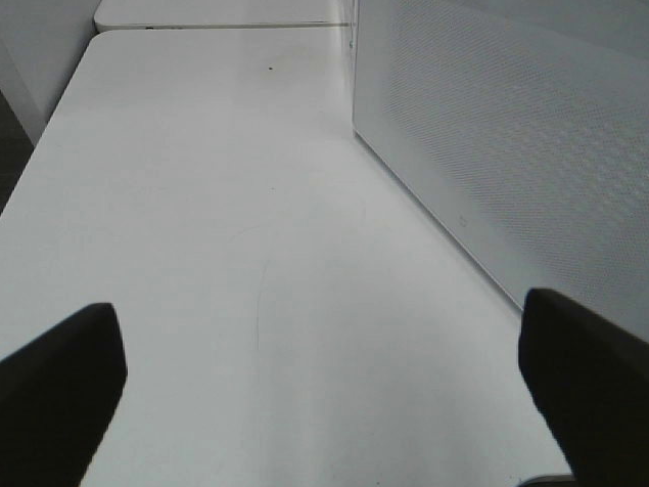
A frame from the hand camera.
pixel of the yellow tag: can't see any yellow tag
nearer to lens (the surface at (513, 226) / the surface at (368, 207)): the surface at (513, 226)
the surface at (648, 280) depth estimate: 28.5 cm
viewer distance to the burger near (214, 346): no burger in view
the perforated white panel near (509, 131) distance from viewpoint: 33.6 cm
